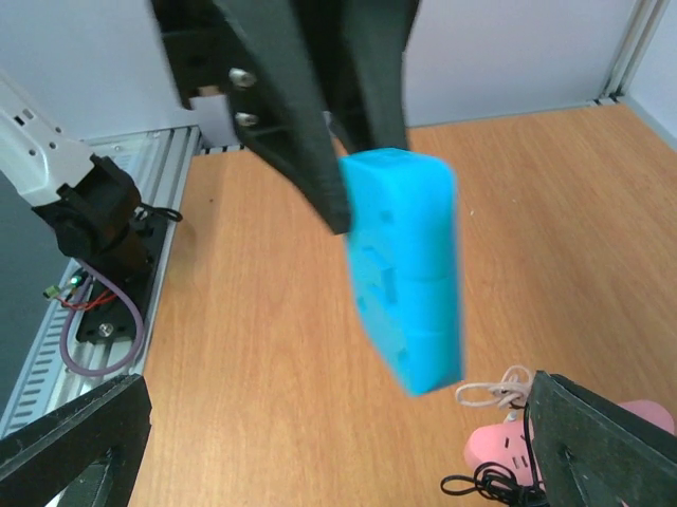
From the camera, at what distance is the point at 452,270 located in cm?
9.8

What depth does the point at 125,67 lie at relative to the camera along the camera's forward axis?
63.4cm

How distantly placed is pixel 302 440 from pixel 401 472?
9.0 cm

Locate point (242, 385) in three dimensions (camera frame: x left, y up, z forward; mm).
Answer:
(92, -134, 412)

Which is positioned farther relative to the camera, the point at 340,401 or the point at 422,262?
the point at 340,401

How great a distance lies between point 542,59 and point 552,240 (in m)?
0.356

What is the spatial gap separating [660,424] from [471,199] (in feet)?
1.055

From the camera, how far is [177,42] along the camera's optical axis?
0.147 metres

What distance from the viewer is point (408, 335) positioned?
10.5cm

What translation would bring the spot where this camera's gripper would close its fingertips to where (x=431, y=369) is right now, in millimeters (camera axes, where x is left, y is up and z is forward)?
(-24, 3, 11)

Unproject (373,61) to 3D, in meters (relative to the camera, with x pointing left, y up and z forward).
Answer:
(-0.012, 0.060, 0.132)

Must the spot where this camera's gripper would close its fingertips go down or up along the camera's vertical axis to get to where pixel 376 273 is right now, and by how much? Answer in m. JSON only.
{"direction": "up", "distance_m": 0.028}

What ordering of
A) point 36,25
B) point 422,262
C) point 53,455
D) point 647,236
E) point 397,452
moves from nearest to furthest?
point 53,455 → point 422,262 → point 397,452 → point 647,236 → point 36,25

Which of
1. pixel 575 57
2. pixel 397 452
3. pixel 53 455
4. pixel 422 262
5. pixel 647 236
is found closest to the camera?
pixel 53 455

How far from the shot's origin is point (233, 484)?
13.92 inches

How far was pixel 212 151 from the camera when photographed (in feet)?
2.314

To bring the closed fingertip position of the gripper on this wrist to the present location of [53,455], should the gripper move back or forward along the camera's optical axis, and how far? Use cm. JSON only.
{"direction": "back", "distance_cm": 3.0}

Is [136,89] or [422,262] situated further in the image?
[136,89]

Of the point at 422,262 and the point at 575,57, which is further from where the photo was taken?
the point at 575,57

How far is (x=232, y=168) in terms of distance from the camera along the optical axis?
0.640 meters

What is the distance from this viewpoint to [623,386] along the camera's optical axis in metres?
0.376

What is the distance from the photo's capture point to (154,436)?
386 millimetres

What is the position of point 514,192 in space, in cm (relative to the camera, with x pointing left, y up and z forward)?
(-23.8, 7.7, 55.0)

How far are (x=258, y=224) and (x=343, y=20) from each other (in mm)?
433

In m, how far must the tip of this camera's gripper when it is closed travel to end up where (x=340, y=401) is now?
0.316

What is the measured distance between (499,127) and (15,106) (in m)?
0.610

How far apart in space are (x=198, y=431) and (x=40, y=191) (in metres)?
0.263
